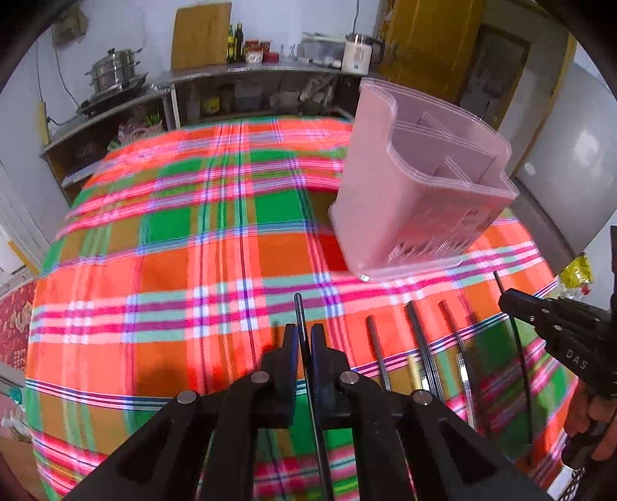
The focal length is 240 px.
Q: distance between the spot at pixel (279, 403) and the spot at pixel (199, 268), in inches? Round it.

6 in.

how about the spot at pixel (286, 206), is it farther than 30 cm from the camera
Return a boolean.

False

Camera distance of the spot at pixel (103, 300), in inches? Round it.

6 in.

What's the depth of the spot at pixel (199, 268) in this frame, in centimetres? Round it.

18 cm.

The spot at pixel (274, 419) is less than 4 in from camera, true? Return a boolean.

True

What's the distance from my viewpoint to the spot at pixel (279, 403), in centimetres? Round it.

7 cm.

